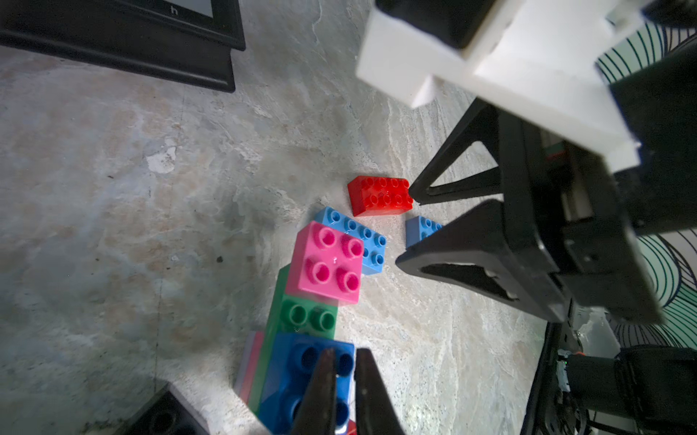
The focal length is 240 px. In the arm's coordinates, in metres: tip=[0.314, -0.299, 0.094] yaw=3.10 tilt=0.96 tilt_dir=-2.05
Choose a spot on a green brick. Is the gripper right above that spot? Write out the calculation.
Green brick: pixel (296, 314)
Where the gripper would land: (339, 358)
Offset right in the image: about -0.015 m
Offset up in the image: about 0.016 m
Image right, in the arm's axes = (cos(yaw), sin(yaw)) = (cos(3.10), sin(3.10)) = (-0.999, 0.042)
Image up, in the arm's axes = (-sin(yaw), cos(yaw)) = (-0.042, -0.999)
Move = offset right * image right + offset up * image up = -0.015 * (-0.999, 0.042) + 0.016 * (-0.042, -0.999) = (0.014, -0.017) m
Goal = tip + move = (0.314, -0.299) + (0.014, -0.017) = (0.328, -0.316) m
Length of the move = sqrt(0.014^2 + (-0.017)^2) = 0.022 m
Lined up (within 0.02 m)? 0.022 >= 0.02, so no
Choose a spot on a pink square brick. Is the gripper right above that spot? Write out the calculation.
Pink square brick: pixel (327, 252)
Where the gripper would land: (339, 358)
Offset right in the image: about -0.006 m
Offset up in the image: about 0.041 m
Image right, in the arm's axes = (cos(yaw), sin(yaw)) = (cos(3.10), sin(3.10)) = (-0.999, 0.042)
Image up, in the arm's axes = (-sin(yaw), cos(yaw)) = (-0.042, -0.999)
Move = offset right * image right + offset up * image up = -0.006 * (-0.999, 0.042) + 0.041 * (-0.042, -0.999) = (0.004, -0.041) m
Goal = tip + move = (0.314, -0.299) + (0.004, -0.041) = (0.318, -0.340) m
Length of the move = sqrt(0.004^2 + (-0.041)^2) = 0.041 m
Lined up (within 0.02 m)? 0.041 >= 0.02, so no
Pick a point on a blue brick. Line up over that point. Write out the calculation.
Blue brick: pixel (374, 247)
Where the gripper would land: (339, 358)
Offset right in the image: about 0.070 m
Offset up in the image: about 0.069 m
Image right, in the arm's axes = (cos(yaw), sin(yaw)) = (cos(3.10), sin(3.10)) = (-0.999, 0.042)
Image up, in the arm's axes = (-sin(yaw), cos(yaw)) = (-0.042, -0.999)
Move = offset right * image right + offset up * image up = 0.070 * (-0.999, 0.042) + 0.069 * (-0.042, -0.999) = (-0.073, -0.066) m
Goal = tip + move = (0.314, -0.299) + (-0.073, -0.066) = (0.241, -0.365) m
Length of the move = sqrt((-0.073)^2 + (-0.066)^2) = 0.098 m
Lined up before the move (within 0.02 m)? 0.098 >= 0.02, so no
